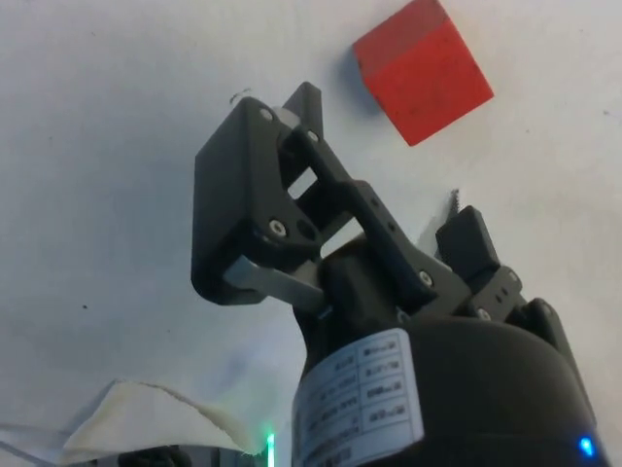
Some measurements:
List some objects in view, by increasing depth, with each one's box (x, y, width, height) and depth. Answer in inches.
1. red block: [354, 0, 140, 146]; 11.3 in
2. white paper piece: [60, 381, 195, 83]; 20.5 in

